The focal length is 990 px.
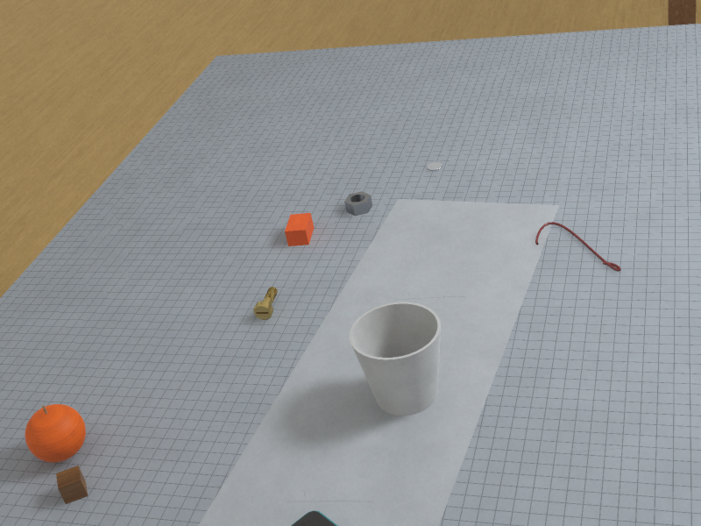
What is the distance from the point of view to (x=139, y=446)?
1.032m

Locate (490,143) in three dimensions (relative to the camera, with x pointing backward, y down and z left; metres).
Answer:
(-1.449, -0.175, -0.204)

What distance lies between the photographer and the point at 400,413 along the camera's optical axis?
997 millimetres

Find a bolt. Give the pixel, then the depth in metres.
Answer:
(265, 305), 1.168 metres

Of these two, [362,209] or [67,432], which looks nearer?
[67,432]

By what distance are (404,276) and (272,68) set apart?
0.773m

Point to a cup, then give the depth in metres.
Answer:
(399,337), 1.030 metres

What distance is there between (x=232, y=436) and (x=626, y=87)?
2.842 ft

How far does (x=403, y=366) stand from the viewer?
94.8 centimetres

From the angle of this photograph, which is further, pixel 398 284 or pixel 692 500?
pixel 398 284

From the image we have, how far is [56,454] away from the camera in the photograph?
1.007 metres

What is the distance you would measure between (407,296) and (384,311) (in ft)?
0.508

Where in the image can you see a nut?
[358,203]

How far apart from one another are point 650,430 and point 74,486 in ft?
1.827

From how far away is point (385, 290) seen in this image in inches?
46.68

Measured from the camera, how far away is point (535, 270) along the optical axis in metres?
1.167

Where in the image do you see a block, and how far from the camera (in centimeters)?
(72, 485), 97.2 centimeters

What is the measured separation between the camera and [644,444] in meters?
0.911

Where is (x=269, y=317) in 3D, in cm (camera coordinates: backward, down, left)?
(-117.6, 6.5, 9.6)

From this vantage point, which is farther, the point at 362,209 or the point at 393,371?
the point at 362,209

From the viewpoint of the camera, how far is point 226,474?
975 mm
